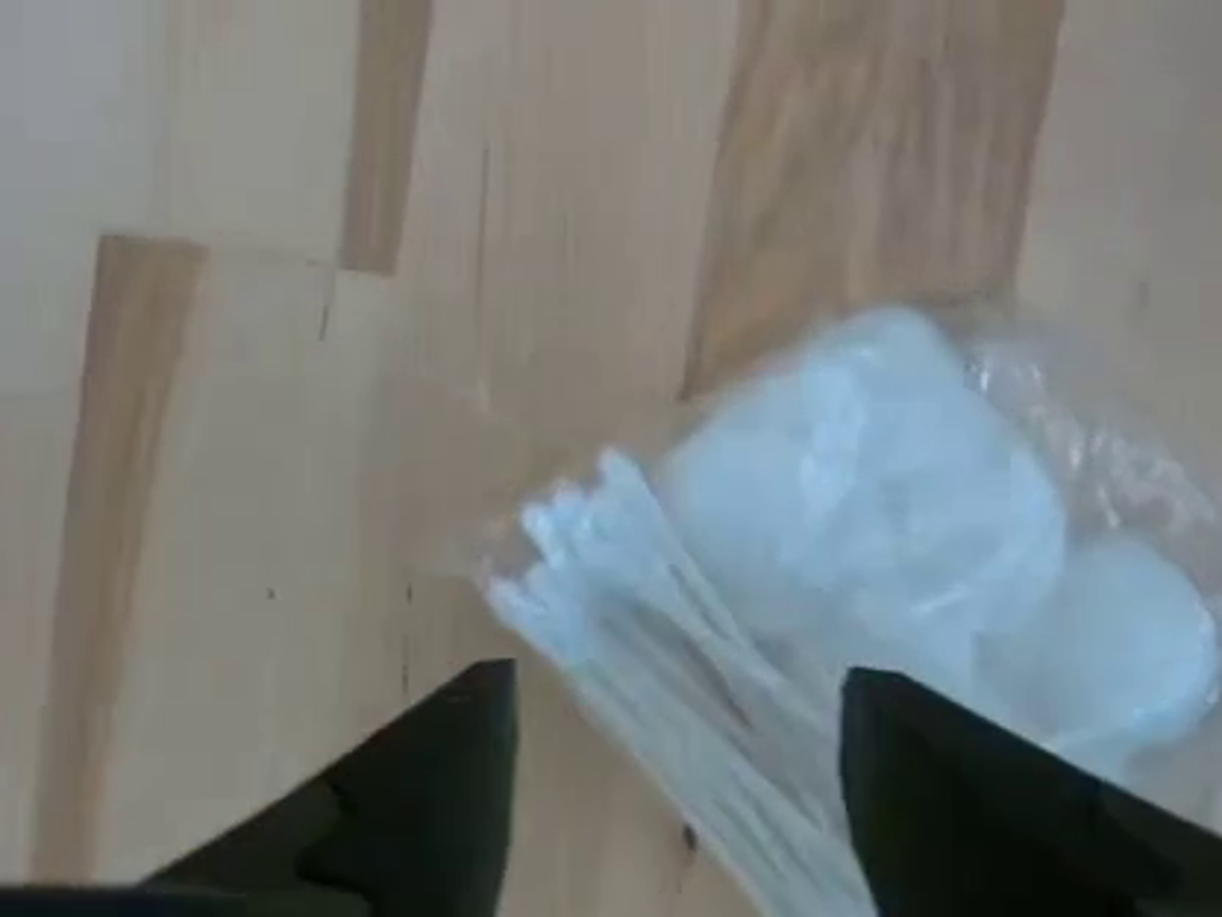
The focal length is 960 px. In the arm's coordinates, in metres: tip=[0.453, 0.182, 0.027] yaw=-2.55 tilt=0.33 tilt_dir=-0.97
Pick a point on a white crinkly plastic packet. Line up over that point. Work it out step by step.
White crinkly plastic packet: at (912, 615)
Going straight down, the gripper lands at: (672, 666)
Gap right in the picture ≈ 0.032 m
Gap up in the picture ≈ 0.006 m
Picture right, in the arm's axes = (cos(yaw), sin(yaw)) = (cos(-2.55), sin(-2.55)) = (-0.830, -0.558)
Picture up, in the arm's axes = (-sin(yaw), cos(yaw)) = (0.558, -0.830)
Move = gap right × picture right + gap up × picture up = 0.032 × (-0.830, -0.558) + 0.006 × (0.558, -0.830) = (-0.023, -0.023) m
Goal = tip + move = (0.453, 0.182) + (-0.023, -0.023) = (0.430, 0.159) m
Length of the move = √((-0.023)² + (-0.023)²) = 0.033 m
Lined up already (within 0.02 m)? 0.033 ≥ 0.02, so no
